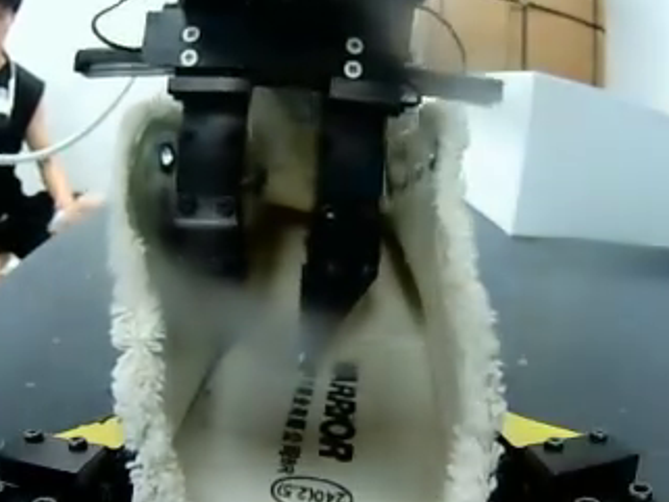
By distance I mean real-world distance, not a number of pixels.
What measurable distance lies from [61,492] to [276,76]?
114 mm

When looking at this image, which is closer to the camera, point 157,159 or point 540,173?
point 157,159

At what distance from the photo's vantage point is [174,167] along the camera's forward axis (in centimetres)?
13.3

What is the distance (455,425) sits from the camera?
7.9 centimetres

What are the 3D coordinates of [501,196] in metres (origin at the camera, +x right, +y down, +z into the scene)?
(0.153, -0.050, 0.384)

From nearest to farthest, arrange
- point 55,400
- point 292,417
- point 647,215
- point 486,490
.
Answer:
1. point 486,490
2. point 292,417
3. point 55,400
4. point 647,215

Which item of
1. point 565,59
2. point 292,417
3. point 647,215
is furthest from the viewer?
point 565,59

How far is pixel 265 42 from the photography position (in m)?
0.11

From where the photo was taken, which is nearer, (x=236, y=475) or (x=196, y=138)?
(x=236, y=475)

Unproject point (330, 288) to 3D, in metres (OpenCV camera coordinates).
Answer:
(-0.001, 0.012, 0.142)

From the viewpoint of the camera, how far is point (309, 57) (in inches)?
4.60

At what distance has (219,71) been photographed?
4.58 inches

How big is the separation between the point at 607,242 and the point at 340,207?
357 mm

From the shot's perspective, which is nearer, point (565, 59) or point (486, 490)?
point (486, 490)

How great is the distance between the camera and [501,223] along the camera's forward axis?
0.38 metres

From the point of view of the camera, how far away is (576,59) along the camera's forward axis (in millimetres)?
1361

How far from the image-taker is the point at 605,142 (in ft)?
1.11

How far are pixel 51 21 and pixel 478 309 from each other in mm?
1812

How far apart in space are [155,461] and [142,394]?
15 mm

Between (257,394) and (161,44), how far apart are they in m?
0.10

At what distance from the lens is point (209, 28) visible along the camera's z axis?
11.1cm

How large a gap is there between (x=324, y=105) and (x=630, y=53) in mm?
1770

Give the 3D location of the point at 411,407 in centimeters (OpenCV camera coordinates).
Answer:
(2.1, 4.2, 11.3)
